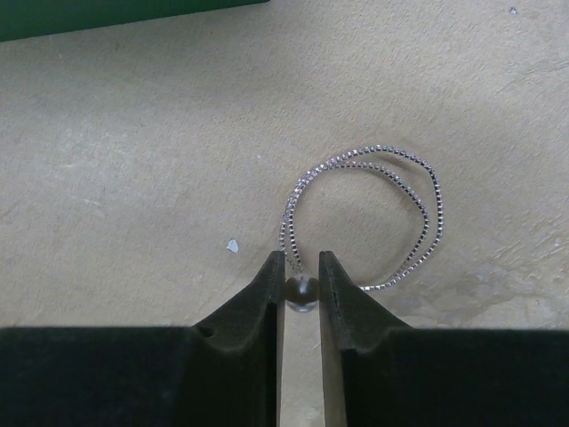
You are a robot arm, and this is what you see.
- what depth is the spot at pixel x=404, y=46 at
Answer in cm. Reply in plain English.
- Measured from the camera, the spot at pixel x=404, y=46 is 13.9 centimeters away.
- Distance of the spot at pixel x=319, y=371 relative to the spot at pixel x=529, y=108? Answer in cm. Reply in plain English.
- In the real scene, the spot at pixel x=529, y=108 and the spot at pixel x=319, y=371 are separated by 14.7 centimeters, point to point.
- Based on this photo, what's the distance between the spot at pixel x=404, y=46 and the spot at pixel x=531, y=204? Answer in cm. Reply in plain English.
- A string stretched from the spot at pixel x=404, y=46 to the spot at pixel x=531, y=204 would measure 8.4 centimeters.
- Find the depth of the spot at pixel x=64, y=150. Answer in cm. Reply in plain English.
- The camera sees the spot at pixel x=64, y=150 at a depth of 15.8 centimeters.
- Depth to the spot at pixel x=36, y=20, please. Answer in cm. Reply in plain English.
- Seen from the camera, the spot at pixel x=36, y=20 lies at a depth of 13.5 centimeters.
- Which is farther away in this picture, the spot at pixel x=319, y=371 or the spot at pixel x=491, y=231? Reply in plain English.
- As for the spot at pixel x=319, y=371 and the spot at pixel x=491, y=231, the farther away is the spot at pixel x=319, y=371.
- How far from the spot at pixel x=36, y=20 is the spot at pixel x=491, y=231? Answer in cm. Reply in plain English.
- The Euclidean distance from the spot at pixel x=491, y=231 to the spot at pixel x=36, y=20 measures 18.8 centimeters.
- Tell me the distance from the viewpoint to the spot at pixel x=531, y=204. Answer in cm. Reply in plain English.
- In this image, the depth of the spot at pixel x=531, y=204 is roughly 15.5 centimeters.
